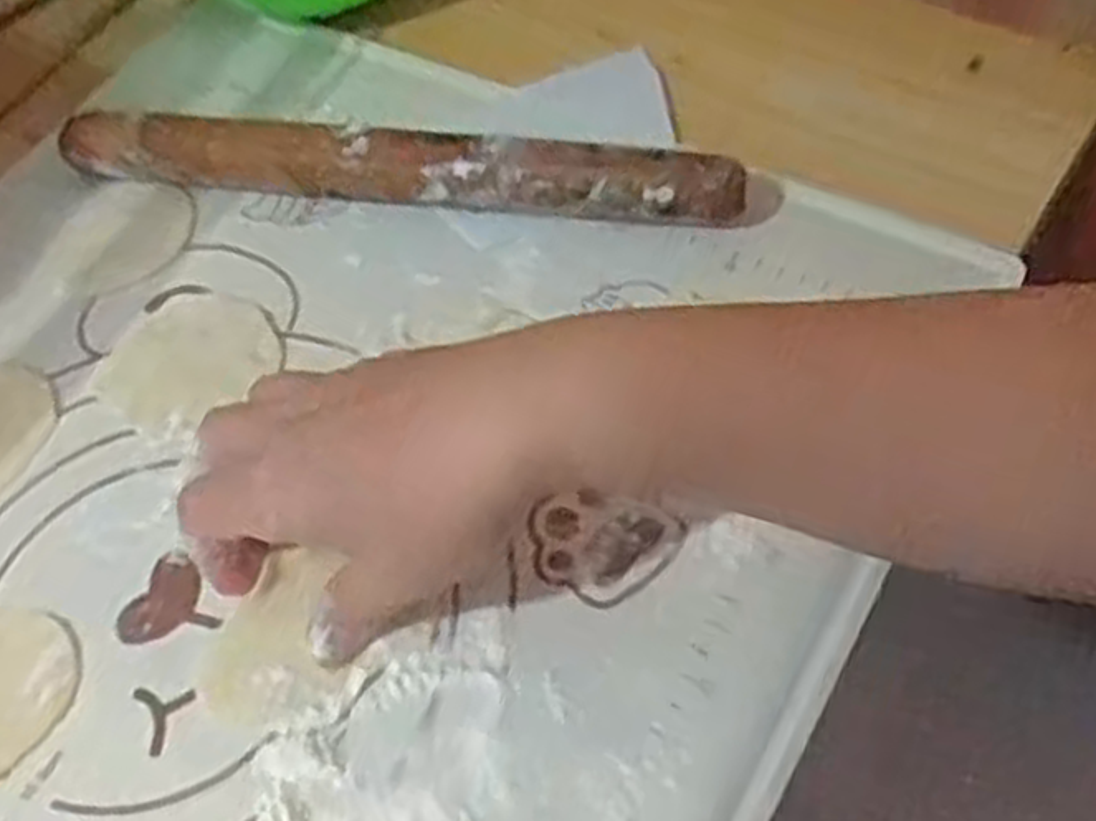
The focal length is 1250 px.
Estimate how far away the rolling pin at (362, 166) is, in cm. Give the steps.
Edges: (57, 140), (747, 192)
Physical size ≈ 27.3 cm
Size in pixels = √((747 − 57)² + (192 − 140)²) = 692 px
Distance from the camera = focal length × physical size / size in pixels = 1250 × 27.3 / 692 = 49.3 cm
